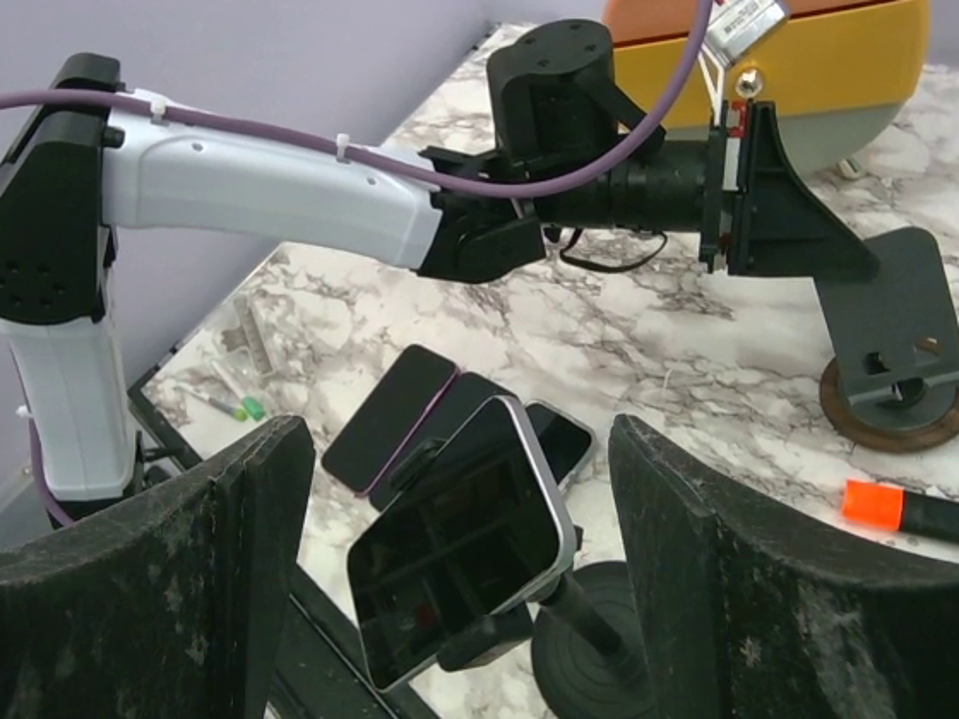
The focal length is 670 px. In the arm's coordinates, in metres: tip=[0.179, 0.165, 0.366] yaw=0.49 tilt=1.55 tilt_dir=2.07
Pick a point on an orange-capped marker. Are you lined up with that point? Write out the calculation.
Orange-capped marker: at (872, 502)
Spot straight below the gripper: (681, 714)
Offset right in the image ≈ 0.142 m
Offset up in the image ≈ 0.107 m
Image right, in the arm's axes = (cos(yaw), sin(yaw)) = (cos(0.49), sin(0.49)) = (0.882, 0.471)
Image up, in the arm's axes = (-sin(yaw), cos(yaw)) = (-0.471, 0.882)
Move = offset right × image right + offset up × image up = 0.142 × (0.882, 0.471) + 0.107 × (-0.471, 0.882) = (0.075, 0.161) m
Goal = tip + move = (0.179, 0.165) + (0.075, 0.161) = (0.254, 0.326) m
Length of the move = √(0.075² + 0.161²) = 0.178 m
Lined up (within 0.02 m)? 0.178 ≥ 0.02, so no
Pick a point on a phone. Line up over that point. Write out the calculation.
Phone: at (475, 534)
Spot straight below the gripper: (681, 714)
Offset right in the image ≈ -0.039 m
Offset up in the image ≈ 0.027 m
Image right, in the arm's axes = (cos(yaw), sin(yaw)) = (cos(0.49), sin(0.49)) = (0.882, 0.471)
Image up, in the arm's axes = (-sin(yaw), cos(yaw)) = (-0.471, 0.882)
Move = offset right × image right + offset up × image up = -0.039 × (0.882, 0.471) + 0.027 × (-0.471, 0.882) = (-0.047, 0.005) m
Goal = tip + move = (0.179, 0.165) + (-0.047, 0.005) = (0.132, 0.170) m
Length of the move = √((-0.047)² + 0.005²) = 0.047 m
Already lined up (within 0.02 m)? 0.047 ≥ 0.02, so no
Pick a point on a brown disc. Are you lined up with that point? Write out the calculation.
Brown disc: at (917, 440)
Spot straight below the gripper: (681, 714)
Offset right in the image ≈ 0.182 m
Offset up in the image ≈ 0.144 m
Image right, in the arm's axes = (cos(yaw), sin(yaw)) = (cos(0.49), sin(0.49)) = (0.882, 0.471)
Image up, in the arm's axes = (-sin(yaw), cos(yaw)) = (-0.471, 0.882)
Move = offset right × image right + offset up × image up = 0.182 × (0.882, 0.471) + 0.144 × (-0.471, 0.882) = (0.093, 0.213) m
Goal = tip + move = (0.179, 0.165) + (0.093, 0.213) = (0.272, 0.378) m
Length of the move = √(0.093² + 0.213²) = 0.232 m
Lined up (within 0.02 m)? 0.232 ≥ 0.02, so no
